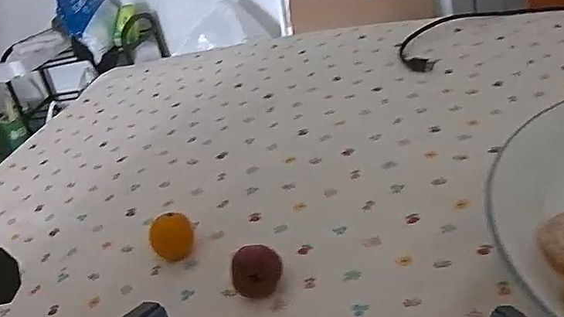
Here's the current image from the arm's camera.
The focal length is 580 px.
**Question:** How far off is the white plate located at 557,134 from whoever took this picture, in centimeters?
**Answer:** 27.1 cm.

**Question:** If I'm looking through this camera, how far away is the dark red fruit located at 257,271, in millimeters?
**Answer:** 257 mm.

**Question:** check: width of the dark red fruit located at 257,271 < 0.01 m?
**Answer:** No.

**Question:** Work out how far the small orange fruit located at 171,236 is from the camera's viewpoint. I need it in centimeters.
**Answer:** 29.5 cm.

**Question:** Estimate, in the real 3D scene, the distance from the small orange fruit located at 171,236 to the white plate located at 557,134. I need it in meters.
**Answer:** 0.204 m.

